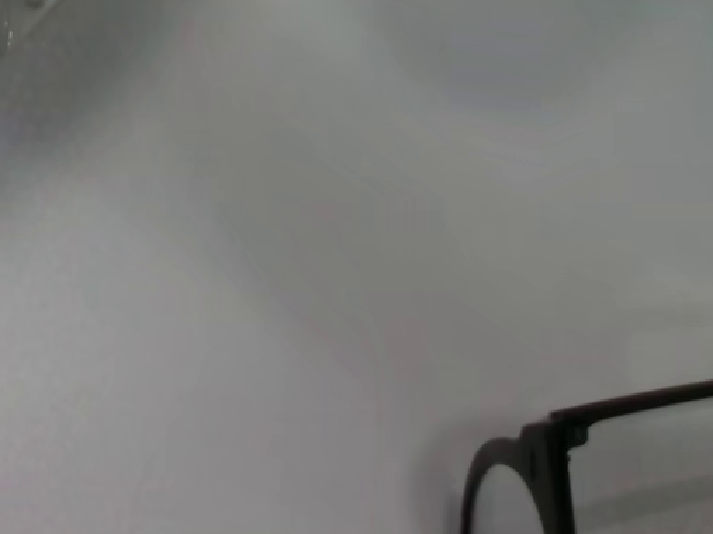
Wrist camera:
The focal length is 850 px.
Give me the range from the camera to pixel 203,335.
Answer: ~20.5 cm
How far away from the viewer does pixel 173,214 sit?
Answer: ~20.7 cm
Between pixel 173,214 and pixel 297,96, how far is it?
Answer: ~4.2 cm
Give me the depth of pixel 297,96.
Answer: ~20.8 cm
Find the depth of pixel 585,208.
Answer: ~21.3 cm
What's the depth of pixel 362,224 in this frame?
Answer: ~20.6 cm
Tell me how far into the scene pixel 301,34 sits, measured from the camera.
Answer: ~20.9 cm
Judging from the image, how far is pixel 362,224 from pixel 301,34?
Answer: ~4.9 cm
